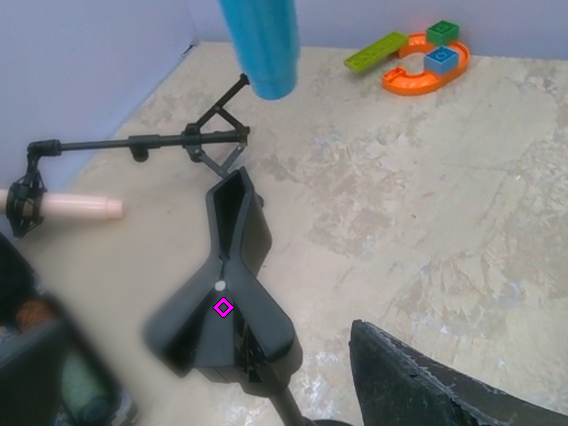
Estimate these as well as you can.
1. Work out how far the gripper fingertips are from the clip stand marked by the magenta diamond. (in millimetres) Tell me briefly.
About 13 millimeters.
